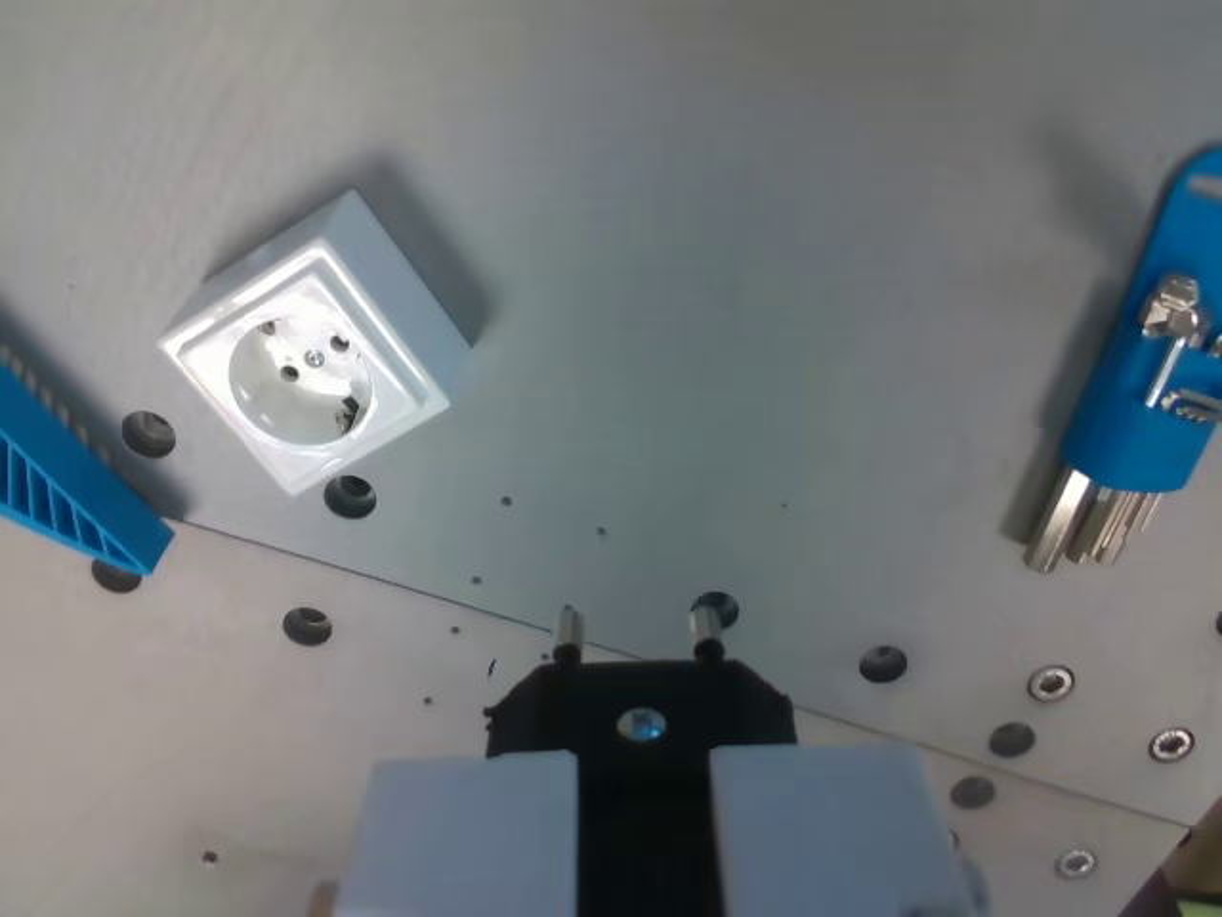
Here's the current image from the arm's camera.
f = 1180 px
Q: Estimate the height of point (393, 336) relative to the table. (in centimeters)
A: About 4.7 cm
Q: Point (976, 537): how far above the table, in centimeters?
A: About 0.0 cm
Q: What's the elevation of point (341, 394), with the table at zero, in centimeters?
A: About 3.4 cm
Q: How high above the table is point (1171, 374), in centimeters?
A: About 2.1 cm
